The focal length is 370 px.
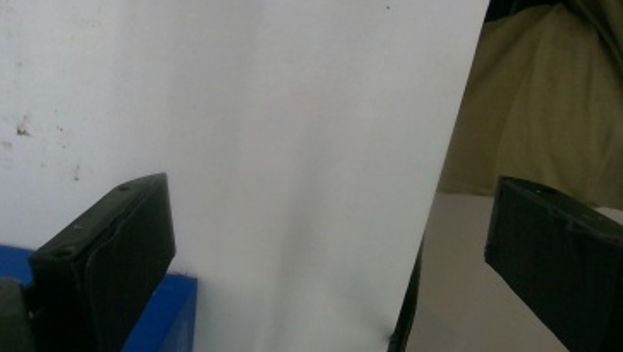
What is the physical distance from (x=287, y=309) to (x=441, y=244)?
0.720 metres

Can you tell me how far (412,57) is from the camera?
21.3 cm

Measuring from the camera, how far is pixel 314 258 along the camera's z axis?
0.797ft

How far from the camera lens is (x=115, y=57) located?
210 mm

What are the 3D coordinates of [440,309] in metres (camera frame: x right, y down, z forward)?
(0.319, 0.332, 0.949)

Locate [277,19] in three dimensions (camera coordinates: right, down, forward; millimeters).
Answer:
(-19, -88, 207)

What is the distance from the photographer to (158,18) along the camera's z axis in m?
0.205

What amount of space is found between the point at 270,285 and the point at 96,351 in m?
0.189

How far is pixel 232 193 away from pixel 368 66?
111 millimetres

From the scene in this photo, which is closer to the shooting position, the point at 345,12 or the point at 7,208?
the point at 345,12

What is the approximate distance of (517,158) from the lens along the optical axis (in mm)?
310

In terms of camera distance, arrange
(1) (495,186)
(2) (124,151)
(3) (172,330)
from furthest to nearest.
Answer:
(1) (495,186)
(2) (124,151)
(3) (172,330)

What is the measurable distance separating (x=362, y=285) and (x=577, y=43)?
0.251m

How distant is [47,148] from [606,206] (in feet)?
1.433

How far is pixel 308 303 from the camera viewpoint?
0.251 meters

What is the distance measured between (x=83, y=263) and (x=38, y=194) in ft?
0.723

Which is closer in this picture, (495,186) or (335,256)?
(335,256)

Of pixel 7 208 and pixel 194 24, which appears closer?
pixel 194 24

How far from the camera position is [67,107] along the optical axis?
0.217 meters

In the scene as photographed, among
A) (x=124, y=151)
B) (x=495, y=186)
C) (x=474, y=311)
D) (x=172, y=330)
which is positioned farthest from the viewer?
(x=474, y=311)

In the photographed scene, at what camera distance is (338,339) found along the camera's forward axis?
259 mm

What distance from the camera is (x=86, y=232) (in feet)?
0.214

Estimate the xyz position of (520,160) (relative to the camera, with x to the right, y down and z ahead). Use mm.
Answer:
(169, -13, 310)
